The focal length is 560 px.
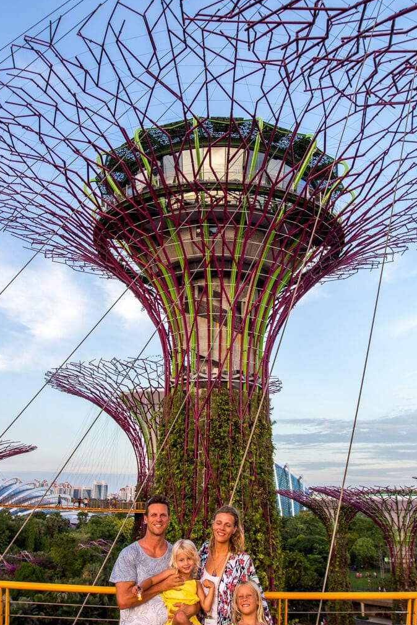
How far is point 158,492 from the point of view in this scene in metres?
13.2

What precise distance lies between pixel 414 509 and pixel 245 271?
43.7ft

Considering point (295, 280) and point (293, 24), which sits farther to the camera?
point (295, 280)

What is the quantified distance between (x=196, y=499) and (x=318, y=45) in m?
9.52

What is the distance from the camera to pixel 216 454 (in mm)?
12962

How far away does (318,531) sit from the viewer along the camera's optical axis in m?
47.3

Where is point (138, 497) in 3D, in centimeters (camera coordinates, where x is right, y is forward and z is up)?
(-294, 2394, -785)

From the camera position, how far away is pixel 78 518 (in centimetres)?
5554

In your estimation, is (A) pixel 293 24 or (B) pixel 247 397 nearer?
(A) pixel 293 24

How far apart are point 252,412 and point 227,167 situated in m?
6.04

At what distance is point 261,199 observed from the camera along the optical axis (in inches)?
599

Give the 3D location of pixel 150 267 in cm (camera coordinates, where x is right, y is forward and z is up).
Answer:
(-155, 1493, 122)

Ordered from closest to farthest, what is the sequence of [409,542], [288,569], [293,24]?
[293,24]
[409,542]
[288,569]

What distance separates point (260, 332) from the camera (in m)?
14.7

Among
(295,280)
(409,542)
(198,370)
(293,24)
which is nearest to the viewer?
(293,24)

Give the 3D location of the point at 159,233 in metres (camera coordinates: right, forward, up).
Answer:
(-1.27, 14.40, 2.04)

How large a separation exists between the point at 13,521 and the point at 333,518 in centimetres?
2553

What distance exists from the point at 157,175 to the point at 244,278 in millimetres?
3828

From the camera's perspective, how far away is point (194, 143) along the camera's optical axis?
557 inches

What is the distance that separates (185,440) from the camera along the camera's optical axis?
43.2 ft

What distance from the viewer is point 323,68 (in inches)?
366

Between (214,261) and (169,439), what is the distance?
4643 millimetres
